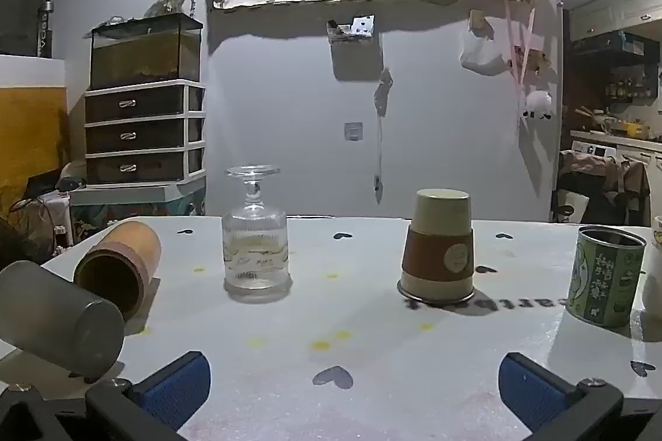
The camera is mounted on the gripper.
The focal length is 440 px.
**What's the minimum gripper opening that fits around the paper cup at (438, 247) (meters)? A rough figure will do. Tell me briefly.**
The real width of the paper cup at (438, 247) is roughly 0.07 m.

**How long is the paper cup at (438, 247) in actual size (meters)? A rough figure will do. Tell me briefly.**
The object referred to as the paper cup at (438, 247) is roughly 0.11 m long.

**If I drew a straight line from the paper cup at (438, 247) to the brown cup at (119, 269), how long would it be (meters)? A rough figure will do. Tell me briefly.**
The distance from the paper cup at (438, 247) to the brown cup at (119, 269) is 0.31 m.

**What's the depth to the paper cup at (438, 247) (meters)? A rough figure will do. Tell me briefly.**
Along the camera's viewing axis, the paper cup at (438, 247) is 0.42 m out.

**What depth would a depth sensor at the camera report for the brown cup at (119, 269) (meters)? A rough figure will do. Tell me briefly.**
The depth of the brown cup at (119, 269) is 0.38 m.

